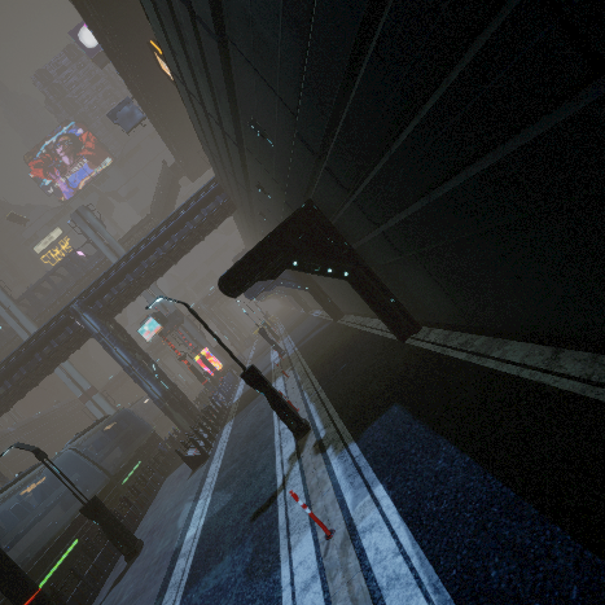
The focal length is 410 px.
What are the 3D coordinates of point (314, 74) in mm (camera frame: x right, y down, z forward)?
(178, -3488, 6447)

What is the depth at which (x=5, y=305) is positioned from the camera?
49.2m

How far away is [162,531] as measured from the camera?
14.1 meters

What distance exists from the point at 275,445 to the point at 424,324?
5.94 m

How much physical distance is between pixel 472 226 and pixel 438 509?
3.87 m

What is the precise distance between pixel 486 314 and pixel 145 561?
491 inches

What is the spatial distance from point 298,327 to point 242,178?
2076 centimetres

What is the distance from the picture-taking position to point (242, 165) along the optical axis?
16.8 metres

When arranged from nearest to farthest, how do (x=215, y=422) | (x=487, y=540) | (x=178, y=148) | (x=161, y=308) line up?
(x=487, y=540), (x=215, y=422), (x=178, y=148), (x=161, y=308)

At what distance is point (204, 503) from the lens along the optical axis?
1338cm

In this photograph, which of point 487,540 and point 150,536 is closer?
point 487,540

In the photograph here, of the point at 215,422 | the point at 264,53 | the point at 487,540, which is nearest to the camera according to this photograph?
the point at 487,540

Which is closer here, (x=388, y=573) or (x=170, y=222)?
(x=388, y=573)

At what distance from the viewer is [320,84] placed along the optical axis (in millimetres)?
6520

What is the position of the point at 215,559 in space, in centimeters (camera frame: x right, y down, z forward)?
(-195, 577, 914)

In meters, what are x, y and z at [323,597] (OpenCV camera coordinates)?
(0.29, 4.09, 5.64)

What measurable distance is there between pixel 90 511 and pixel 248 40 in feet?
48.5

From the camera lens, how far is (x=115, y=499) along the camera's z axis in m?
20.2

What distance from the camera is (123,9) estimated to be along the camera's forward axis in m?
26.2

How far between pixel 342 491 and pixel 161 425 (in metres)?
45.0

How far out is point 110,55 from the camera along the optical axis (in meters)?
29.6

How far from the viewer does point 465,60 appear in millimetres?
3960

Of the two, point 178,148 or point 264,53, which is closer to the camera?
point 264,53
